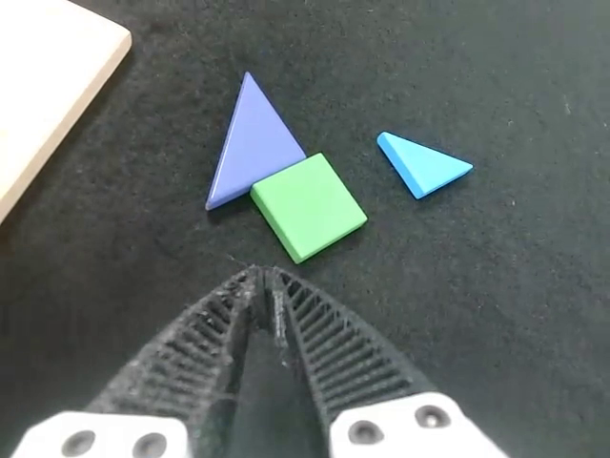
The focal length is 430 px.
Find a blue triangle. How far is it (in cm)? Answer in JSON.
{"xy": [426, 169], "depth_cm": 19.8}
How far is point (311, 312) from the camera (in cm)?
11.4
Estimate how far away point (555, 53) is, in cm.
26.6
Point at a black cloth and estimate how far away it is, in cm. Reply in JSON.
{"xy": [481, 276], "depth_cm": 19.3}
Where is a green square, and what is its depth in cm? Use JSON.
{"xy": [303, 200], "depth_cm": 17.3}
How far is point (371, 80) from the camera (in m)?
0.218
